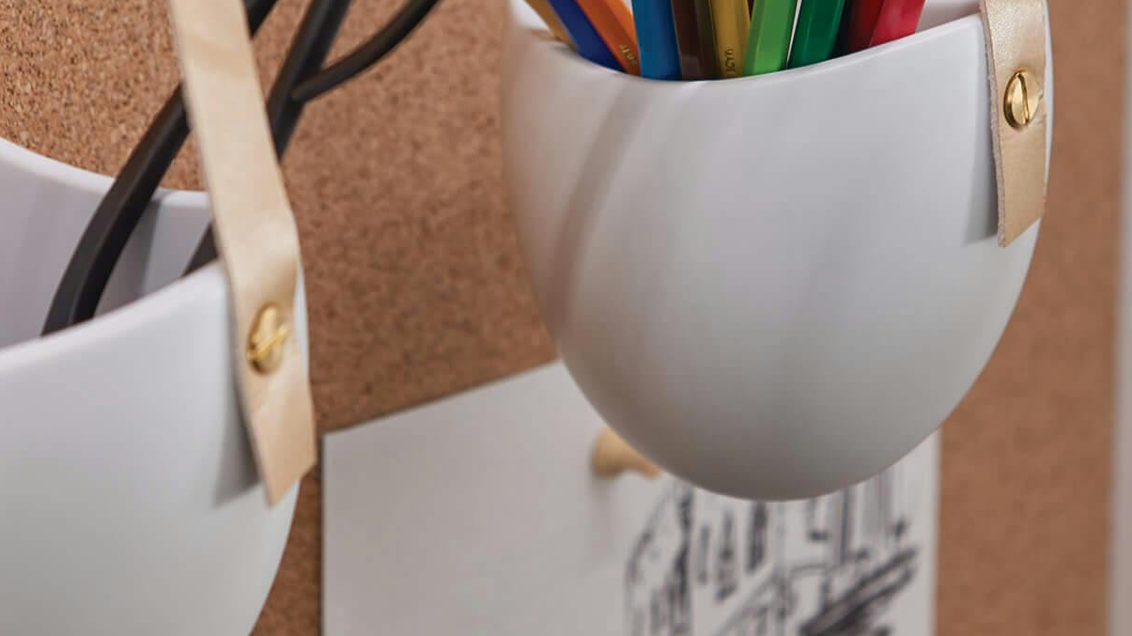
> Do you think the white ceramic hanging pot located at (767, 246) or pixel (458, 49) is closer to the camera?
The white ceramic hanging pot located at (767, 246) is nearer.
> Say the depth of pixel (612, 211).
Roughly 433 mm from the viewpoint.
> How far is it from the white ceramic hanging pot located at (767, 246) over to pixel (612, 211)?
30 mm
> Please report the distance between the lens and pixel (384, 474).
I'd estimate 559 mm.
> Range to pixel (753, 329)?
Estimated at 425 mm.
